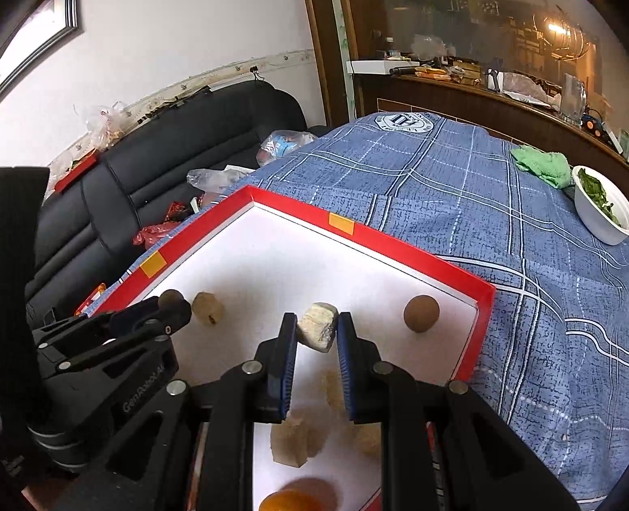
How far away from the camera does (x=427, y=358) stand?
13.0 cm

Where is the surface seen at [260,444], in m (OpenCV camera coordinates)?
(-0.030, 0.105, 0.107)

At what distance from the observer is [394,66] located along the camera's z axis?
0.637m

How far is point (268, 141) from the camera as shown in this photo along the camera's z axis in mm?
773

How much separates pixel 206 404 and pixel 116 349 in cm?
5.7

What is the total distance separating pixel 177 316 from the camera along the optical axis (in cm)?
13.4

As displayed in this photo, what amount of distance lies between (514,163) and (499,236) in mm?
219

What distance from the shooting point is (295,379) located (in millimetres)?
134

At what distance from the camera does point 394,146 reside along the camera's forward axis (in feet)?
1.118

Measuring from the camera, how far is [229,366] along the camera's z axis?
0.471ft

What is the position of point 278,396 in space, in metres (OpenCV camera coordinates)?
(-0.011, 0.043, 0.067)

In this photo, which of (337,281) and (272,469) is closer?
(272,469)

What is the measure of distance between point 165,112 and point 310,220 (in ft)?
3.276

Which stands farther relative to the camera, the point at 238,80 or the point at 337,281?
the point at 238,80

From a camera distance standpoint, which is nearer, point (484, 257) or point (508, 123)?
point (484, 257)

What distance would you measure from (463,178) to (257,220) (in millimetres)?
258

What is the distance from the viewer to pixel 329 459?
0.321 ft

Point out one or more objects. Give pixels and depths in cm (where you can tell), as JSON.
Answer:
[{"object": "green cloth", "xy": [542, 161]}, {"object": "orange fruit", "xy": [291, 503]}, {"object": "pale cut fruit chunk", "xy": [316, 328], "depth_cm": 10.5}]
